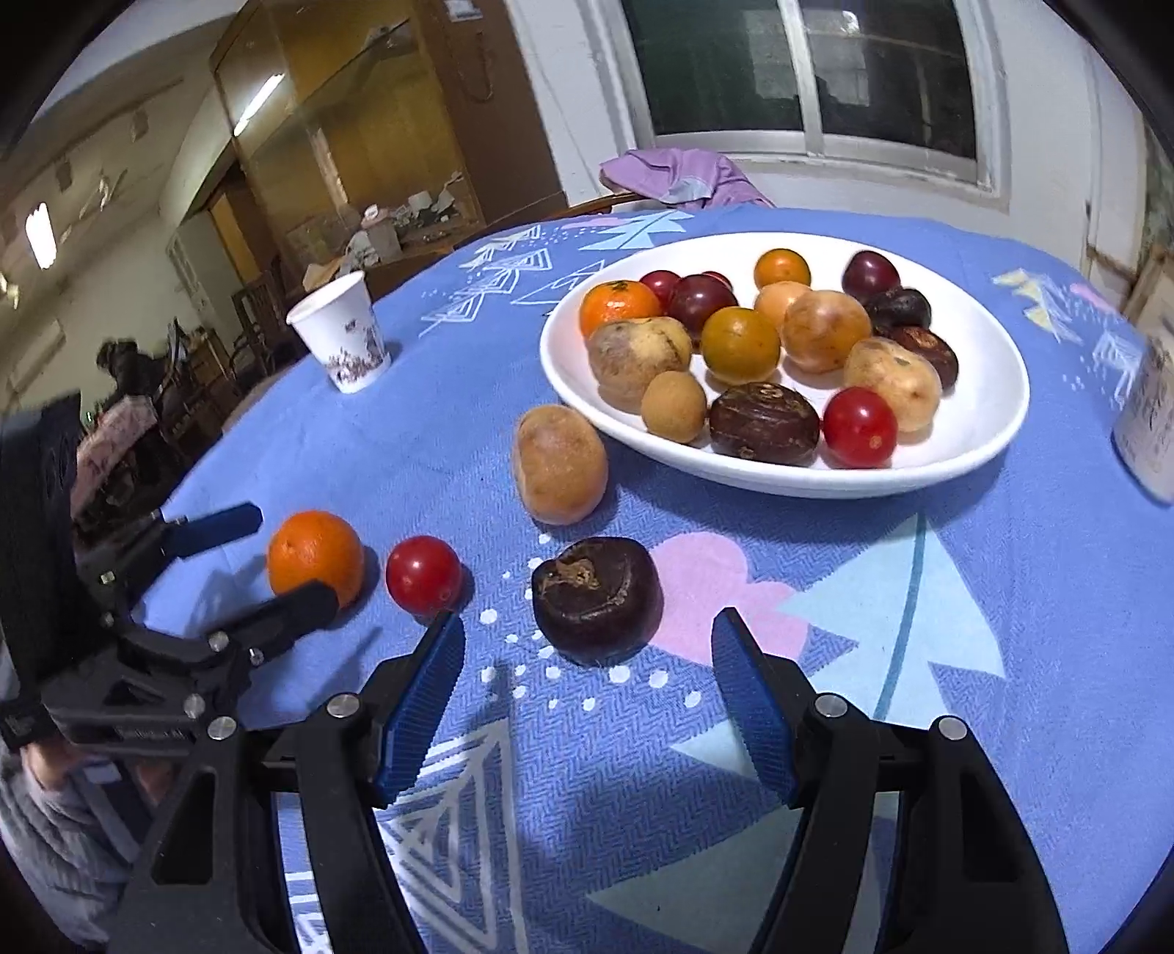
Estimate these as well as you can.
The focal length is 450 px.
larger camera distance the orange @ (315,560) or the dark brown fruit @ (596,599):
orange
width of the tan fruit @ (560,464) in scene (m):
0.035
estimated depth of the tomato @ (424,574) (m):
0.151
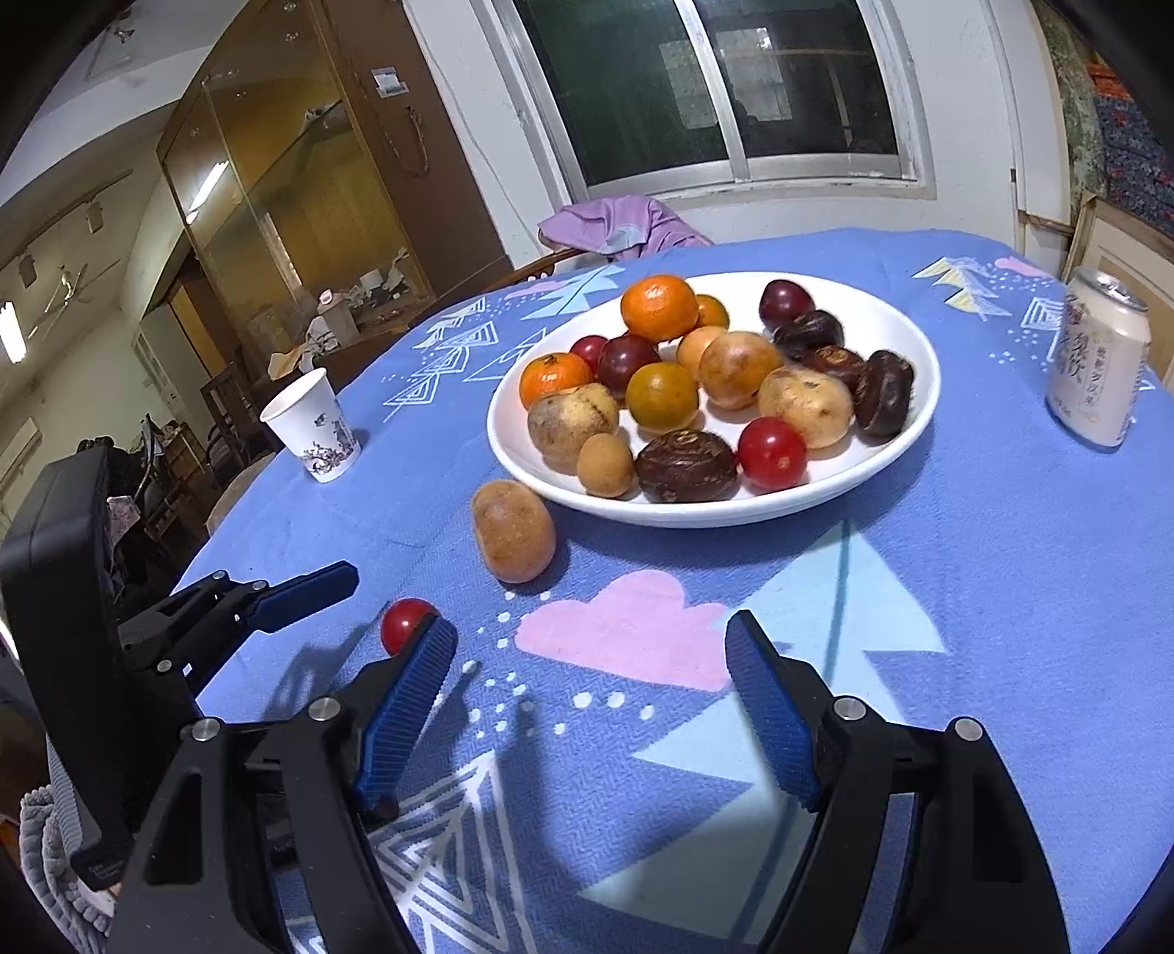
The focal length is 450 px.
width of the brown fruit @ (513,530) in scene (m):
0.032
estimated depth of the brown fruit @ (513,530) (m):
0.177
